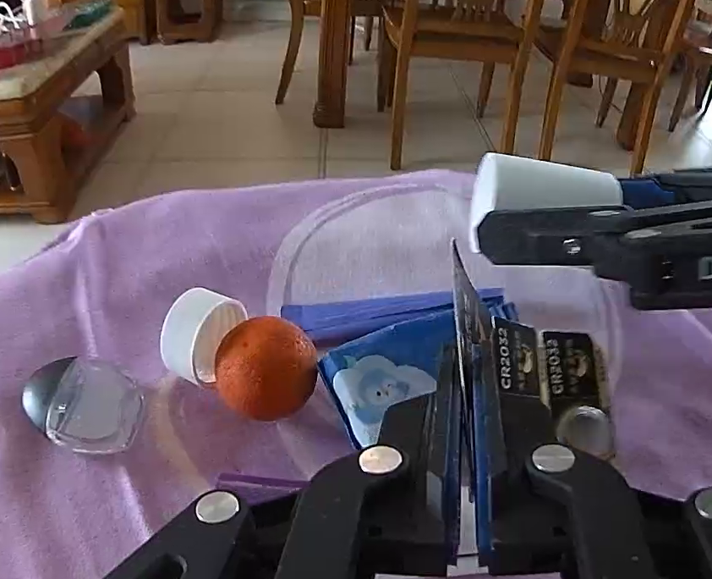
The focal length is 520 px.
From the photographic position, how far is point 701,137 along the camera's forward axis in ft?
7.191

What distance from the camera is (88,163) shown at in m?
1.631

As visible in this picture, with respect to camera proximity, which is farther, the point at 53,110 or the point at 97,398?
the point at 53,110

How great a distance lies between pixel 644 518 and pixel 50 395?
0.674 feet

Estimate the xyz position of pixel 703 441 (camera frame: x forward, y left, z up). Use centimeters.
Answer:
(17.9, -14.2, -7.0)

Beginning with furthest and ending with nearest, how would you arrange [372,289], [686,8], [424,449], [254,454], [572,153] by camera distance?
1. [572,153]
2. [686,8]
3. [372,289]
4. [254,454]
5. [424,449]

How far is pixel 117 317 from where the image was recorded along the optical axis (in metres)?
0.223

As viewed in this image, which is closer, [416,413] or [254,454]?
[416,413]

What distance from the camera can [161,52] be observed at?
101.38 inches

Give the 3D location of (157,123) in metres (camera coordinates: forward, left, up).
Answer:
(1.949, 0.832, 0.638)

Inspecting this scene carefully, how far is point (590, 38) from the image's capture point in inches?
59.36

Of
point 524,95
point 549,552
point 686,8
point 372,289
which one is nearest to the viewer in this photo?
point 549,552

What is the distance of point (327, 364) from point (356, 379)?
0.012 m

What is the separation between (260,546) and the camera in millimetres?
78

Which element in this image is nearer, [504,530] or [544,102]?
[504,530]

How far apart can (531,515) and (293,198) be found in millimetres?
235

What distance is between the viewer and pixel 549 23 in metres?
1.639

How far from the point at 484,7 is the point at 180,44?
1984 mm

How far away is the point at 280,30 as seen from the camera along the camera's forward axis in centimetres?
284.8

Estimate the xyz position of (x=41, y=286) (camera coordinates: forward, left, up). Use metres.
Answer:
(0.229, 0.160, -0.003)

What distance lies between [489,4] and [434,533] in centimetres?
163.1

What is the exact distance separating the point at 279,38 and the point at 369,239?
285.8 cm

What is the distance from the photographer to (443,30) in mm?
1480
